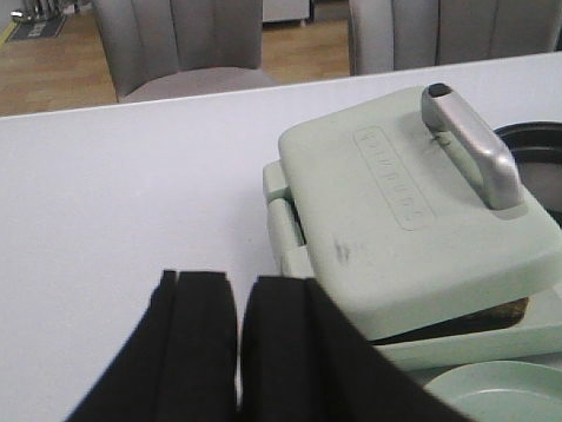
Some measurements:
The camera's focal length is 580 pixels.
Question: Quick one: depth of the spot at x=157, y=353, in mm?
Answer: The spot at x=157, y=353 sits about 87 mm away.

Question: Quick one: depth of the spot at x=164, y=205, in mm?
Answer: The spot at x=164, y=205 sits about 657 mm away.

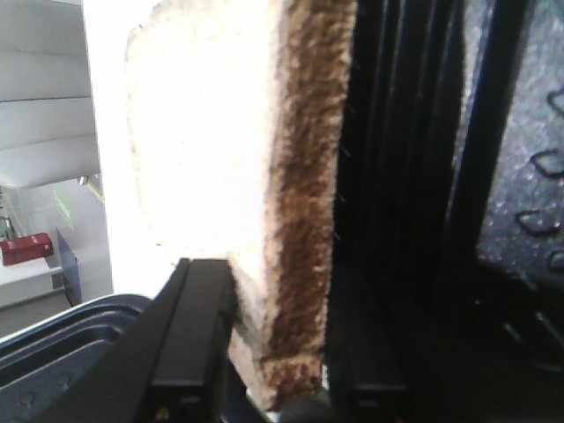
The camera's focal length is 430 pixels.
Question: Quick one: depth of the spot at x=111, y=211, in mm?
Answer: The spot at x=111, y=211 sits about 511 mm away.

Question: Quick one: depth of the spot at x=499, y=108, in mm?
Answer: The spot at x=499, y=108 sits about 84 mm away.

